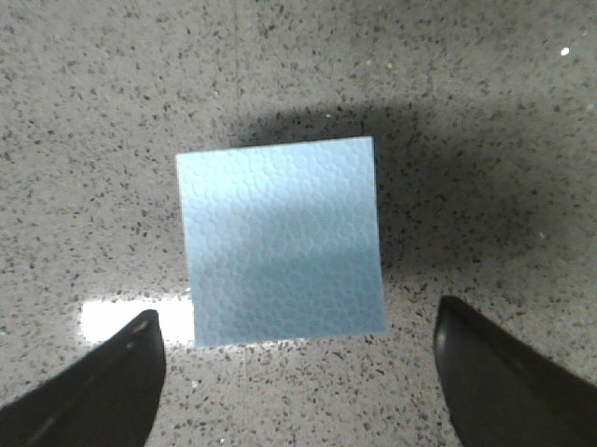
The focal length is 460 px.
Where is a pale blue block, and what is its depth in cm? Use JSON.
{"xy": [282, 242], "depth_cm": 14.2}
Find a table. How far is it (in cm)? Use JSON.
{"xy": [485, 84], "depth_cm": 19.4}
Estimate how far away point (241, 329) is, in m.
0.143
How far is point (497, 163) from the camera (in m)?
0.196
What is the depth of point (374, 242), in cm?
14.1
